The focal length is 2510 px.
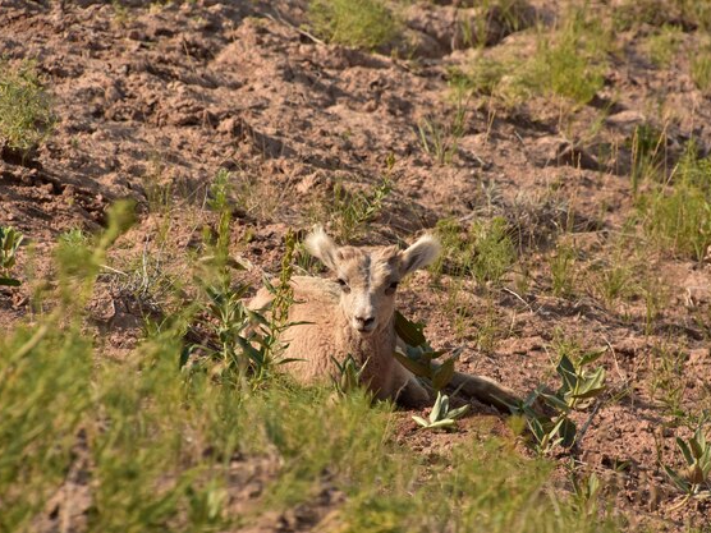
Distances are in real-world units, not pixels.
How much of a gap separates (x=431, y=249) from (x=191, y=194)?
3420mm

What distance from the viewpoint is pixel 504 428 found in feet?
47.6

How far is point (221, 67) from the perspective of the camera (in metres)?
22.1

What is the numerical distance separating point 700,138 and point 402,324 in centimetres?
934

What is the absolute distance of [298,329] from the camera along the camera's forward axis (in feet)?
52.1

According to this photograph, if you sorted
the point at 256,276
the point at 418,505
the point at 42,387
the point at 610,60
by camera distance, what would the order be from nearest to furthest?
the point at 42,387 → the point at 418,505 → the point at 256,276 → the point at 610,60

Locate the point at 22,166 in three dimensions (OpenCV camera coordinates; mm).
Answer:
(-2342, -701, 17678)

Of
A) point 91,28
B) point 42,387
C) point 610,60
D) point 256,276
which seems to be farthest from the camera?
point 610,60

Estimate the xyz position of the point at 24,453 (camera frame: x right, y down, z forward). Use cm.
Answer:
(-98, 55, 743)

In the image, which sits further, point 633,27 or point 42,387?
point 633,27

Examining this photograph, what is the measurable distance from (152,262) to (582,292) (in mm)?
4387

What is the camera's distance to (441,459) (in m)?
11.4

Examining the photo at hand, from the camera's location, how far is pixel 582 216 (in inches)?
830

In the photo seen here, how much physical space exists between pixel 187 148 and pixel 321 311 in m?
4.05

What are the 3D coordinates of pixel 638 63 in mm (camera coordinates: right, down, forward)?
(2917, -2094, 25883)

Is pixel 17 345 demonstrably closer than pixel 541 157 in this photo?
Yes

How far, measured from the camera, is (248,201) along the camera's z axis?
61.4 ft

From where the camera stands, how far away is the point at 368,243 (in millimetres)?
18719

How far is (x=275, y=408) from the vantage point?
9712mm

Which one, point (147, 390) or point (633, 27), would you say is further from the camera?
point (633, 27)

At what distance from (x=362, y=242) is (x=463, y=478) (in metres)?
8.98

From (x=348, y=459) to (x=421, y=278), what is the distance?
8.95m

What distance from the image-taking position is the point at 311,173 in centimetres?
1978
